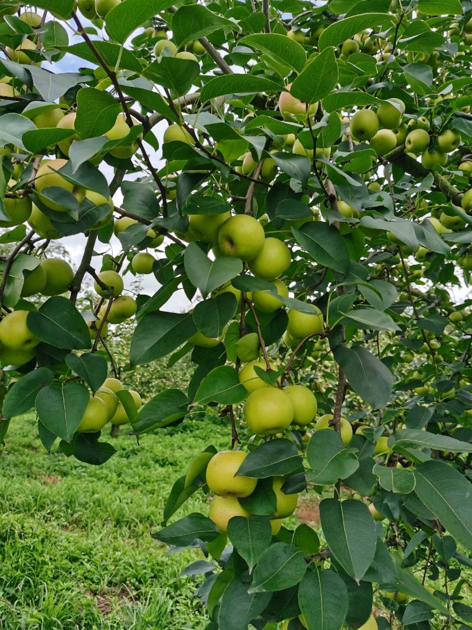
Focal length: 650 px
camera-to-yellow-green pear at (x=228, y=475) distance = 79.4cm.
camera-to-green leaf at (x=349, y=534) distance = 75.7cm.
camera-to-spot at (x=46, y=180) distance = 81.2cm.
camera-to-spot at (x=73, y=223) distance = 82.9cm.
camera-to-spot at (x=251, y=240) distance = 83.1cm.
